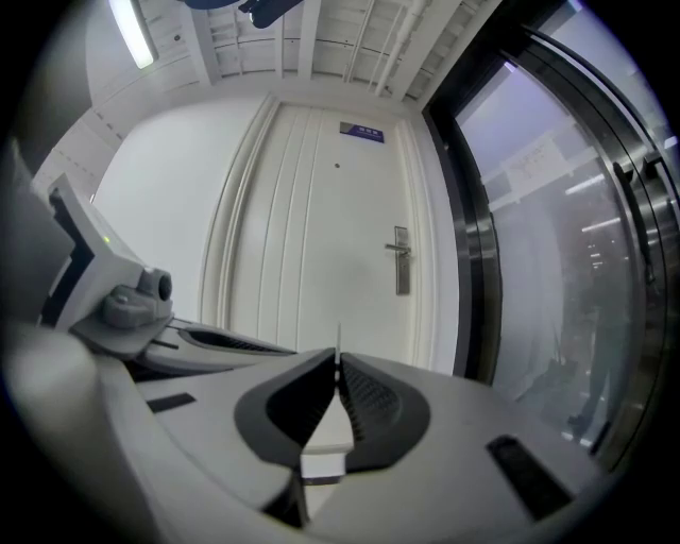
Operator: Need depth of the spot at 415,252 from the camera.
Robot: 28.2 inches.
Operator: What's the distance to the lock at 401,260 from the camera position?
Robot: It's 28.0 inches away.
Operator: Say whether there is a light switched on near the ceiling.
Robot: Yes, a bright light is on at the upper left.
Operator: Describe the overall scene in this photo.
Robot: A fisheye view looks past a grey and black gripper toward a closed white door with a metal handle. To the right is a dark-framed glass panel with reflections, and overhead is a white ceiling with exposed beams and pipes.
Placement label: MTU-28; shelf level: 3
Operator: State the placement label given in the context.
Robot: It is MTU-28.
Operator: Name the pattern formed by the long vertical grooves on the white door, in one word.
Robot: Stripes
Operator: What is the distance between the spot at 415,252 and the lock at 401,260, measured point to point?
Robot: Roughly 3.5 inches.
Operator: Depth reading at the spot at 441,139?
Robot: I'd estimate 31.9 inches.
